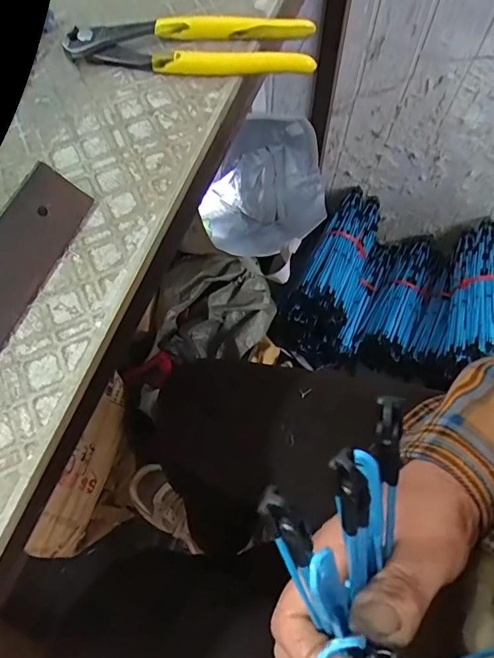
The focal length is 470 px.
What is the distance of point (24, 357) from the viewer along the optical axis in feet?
0.79

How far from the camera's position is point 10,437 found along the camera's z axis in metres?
0.22

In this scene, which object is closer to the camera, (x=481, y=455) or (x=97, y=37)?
(x=481, y=455)

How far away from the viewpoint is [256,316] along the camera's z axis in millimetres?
882

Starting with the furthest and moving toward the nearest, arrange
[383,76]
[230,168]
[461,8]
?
1. [230,168]
2. [383,76]
3. [461,8]

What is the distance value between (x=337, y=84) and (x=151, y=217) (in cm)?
67.9

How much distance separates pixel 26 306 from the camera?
0.822 ft

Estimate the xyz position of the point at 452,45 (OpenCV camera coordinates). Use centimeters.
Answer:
(30.8, -42.5, 69.8)

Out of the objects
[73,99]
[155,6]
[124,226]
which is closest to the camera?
[124,226]

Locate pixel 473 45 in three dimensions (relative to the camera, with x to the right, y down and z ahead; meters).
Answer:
(0.333, -0.417, 0.685)

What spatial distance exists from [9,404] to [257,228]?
94.3cm

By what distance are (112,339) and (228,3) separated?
27.7 centimetres

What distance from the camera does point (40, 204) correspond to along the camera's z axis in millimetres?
256

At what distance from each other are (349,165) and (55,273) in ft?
2.77

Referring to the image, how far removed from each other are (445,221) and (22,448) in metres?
0.99

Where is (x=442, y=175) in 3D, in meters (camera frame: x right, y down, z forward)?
(0.377, -0.297, 0.900)

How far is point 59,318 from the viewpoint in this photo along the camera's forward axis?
0.815ft

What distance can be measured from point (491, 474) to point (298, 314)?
2.415ft

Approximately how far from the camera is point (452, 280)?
96.5 centimetres

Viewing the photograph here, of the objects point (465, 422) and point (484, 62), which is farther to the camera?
point (484, 62)

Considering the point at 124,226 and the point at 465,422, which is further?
the point at 124,226

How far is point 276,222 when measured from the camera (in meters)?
1.03

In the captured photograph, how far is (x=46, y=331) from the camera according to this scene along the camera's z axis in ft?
0.81
